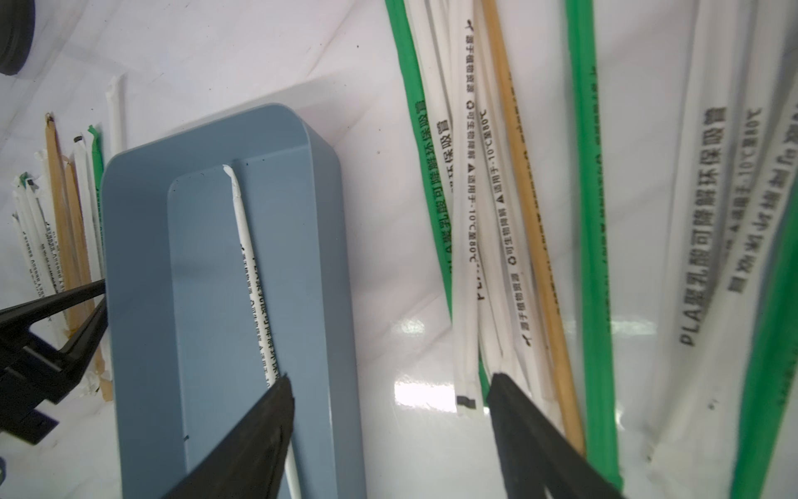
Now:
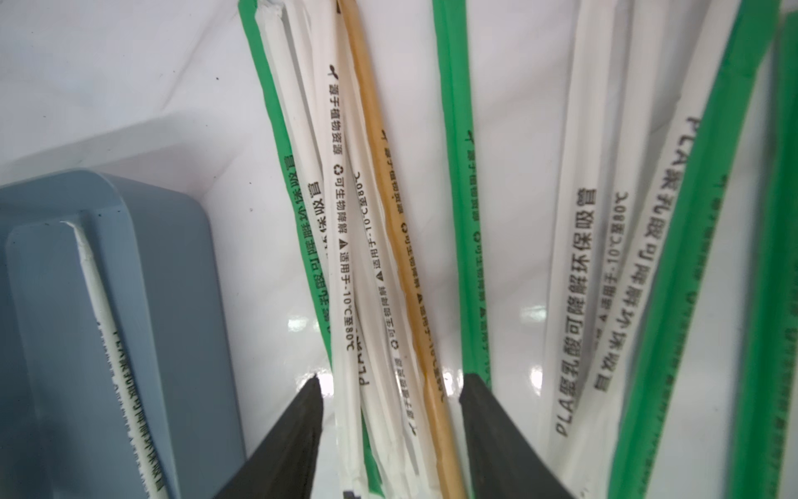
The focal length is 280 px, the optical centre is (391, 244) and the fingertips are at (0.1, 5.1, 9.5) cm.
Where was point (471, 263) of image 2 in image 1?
[593, 183]
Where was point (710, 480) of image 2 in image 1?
out of view
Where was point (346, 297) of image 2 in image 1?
[471, 215]
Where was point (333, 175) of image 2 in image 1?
[465, 110]
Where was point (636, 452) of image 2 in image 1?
[773, 363]
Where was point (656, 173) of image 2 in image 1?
[794, 85]
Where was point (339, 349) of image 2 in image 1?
[460, 262]
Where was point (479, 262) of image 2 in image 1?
[600, 182]
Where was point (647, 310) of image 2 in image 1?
[786, 216]
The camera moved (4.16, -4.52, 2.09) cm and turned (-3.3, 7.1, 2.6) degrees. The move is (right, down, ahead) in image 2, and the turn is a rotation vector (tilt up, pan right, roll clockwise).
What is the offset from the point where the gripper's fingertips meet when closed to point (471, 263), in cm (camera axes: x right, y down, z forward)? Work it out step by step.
Match in image 1: (593, 183)
Lens distortion: small
Without the rotation = (593, 183) rotated by (3.3, -7.1, -2.6) degrees = (544, 163)
Parallax in y = 163 − 263 = -100 px
Pixels from centre = 163 − 244 = -81 px
Depth = (focal length × move down − pixels from centre × move ahead) ÷ parallax = (280 × (-4.52) − (-81) × 2.09) ÷ (-100) = (-1265.6 − (-169.29)) ÷ (-100) = -1096.31 ÷ (-100) = 11.0 cm
Right of the camera = (x − centre x) × depth ÷ focal length = (471 − 391) × 11.0 ÷ 280 = 3.1 cm
Down from the camera = (y − centre y) × depth ÷ focal length = (263 − 244) × 11.0 ÷ 280 = 0.7 cm
Offset = (right, down, depth) − fingertips = (3.1, 0.7, 11.0) − (0.1, 5.1, 9.5) = (3.0, -4.4, 1.5) cm
Between the fingers? no
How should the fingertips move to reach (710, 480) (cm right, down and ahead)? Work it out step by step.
Match in image 1: out of view, so can't triangulate
Depth by eye ≈ 10.5 cm
Right of the camera ≈ 12.0 cm
Down from the camera ≈ 8.3 cm
Offset = (right, down, depth) − fingertips = (12.0, 8.3, 10.5) − (0.1, 5.1, 9.5) = (11.9, 3.2, 1.0) cm
Between the fingers? no
